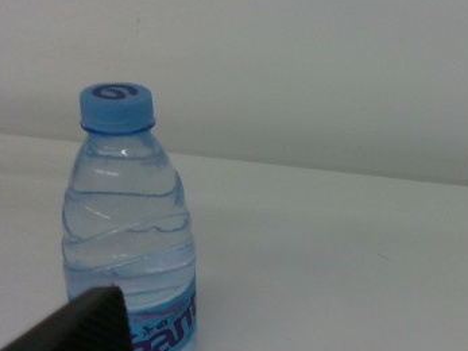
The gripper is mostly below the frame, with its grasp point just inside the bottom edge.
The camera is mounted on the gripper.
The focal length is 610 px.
For the fingers to line up with the bottle, the hand should shift 10.4 centimetres to the left.
Projected onto the approach axis, the distance from the fingertips to the bottle comes to 16.0 centimetres.
From the hand camera's perspective, the blue cap is offset from the gripper centerline by 0.5 centimetres up.
Projected onto the approach axis, the distance from the fingertips to the blue cap comes to 16.0 centimetres.
Relative to my fingers, the blue cap is on my left.
